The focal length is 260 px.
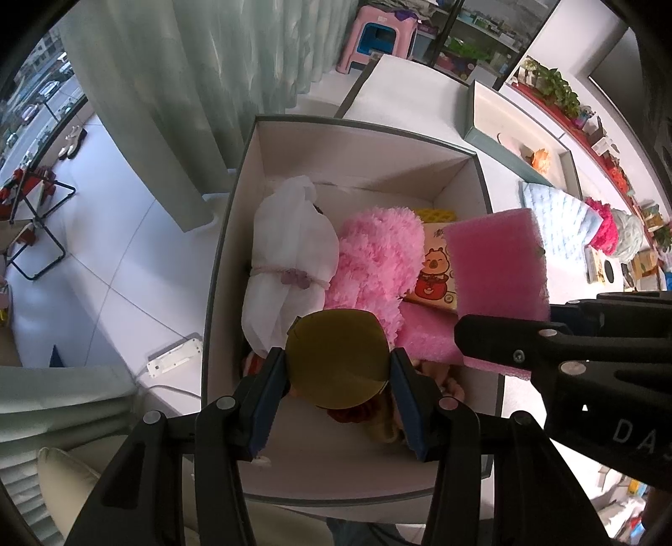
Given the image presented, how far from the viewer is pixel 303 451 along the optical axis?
19.7 cm

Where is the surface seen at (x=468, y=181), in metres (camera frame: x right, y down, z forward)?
(0.124, -0.100, 0.209)

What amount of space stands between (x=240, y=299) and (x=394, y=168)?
18.9cm

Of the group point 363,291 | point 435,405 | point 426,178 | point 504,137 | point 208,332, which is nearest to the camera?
point 435,405

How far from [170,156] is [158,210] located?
1.417 ft

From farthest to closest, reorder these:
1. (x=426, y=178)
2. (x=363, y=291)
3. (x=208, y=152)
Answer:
1. (x=208, y=152)
2. (x=426, y=178)
3. (x=363, y=291)

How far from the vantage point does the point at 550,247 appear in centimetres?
30.6

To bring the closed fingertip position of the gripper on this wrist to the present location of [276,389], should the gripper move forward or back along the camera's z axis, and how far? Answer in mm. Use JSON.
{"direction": "back", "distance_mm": 35}

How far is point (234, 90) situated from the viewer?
22.28 inches

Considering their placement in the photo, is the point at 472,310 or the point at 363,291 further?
the point at 363,291

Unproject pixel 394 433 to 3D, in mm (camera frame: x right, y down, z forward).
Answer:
(48, 127, 196)

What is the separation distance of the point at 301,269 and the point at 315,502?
0.491ft

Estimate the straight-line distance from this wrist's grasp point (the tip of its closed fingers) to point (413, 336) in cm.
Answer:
7.0

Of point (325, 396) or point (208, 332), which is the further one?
point (208, 332)

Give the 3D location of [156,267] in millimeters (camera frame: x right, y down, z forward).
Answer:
(-652, -69, 757)

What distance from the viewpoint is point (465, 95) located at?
37.7cm

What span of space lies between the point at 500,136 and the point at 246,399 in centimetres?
52.9

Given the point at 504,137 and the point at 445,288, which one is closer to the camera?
the point at 445,288

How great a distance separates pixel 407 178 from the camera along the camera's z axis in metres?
0.250

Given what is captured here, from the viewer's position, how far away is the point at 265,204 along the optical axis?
0.166 m

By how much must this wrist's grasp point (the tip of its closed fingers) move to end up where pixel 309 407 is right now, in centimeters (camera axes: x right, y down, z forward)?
(-2.5, 7.2, 8.0)

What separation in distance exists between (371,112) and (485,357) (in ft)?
1.199

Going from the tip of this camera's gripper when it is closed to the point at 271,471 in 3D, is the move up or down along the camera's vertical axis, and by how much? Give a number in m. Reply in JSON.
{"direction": "down", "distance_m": 0.106}

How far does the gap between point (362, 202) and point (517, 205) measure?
261 millimetres

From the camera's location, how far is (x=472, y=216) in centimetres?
20.7

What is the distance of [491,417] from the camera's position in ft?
0.227

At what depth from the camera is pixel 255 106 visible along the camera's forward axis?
27.93 inches
